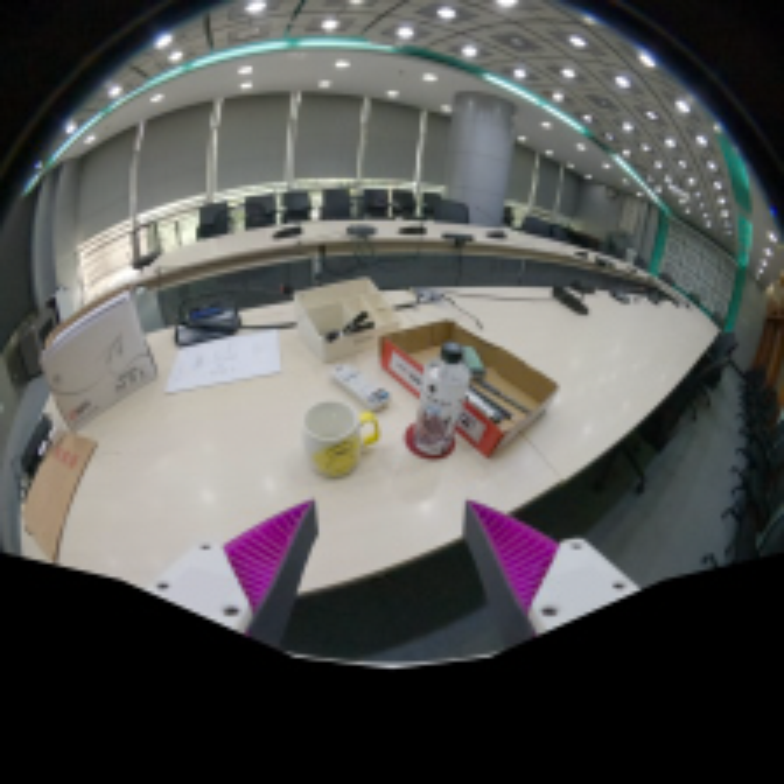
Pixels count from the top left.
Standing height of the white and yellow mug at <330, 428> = 8.6 cm
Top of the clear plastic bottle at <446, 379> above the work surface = 17.9 cm
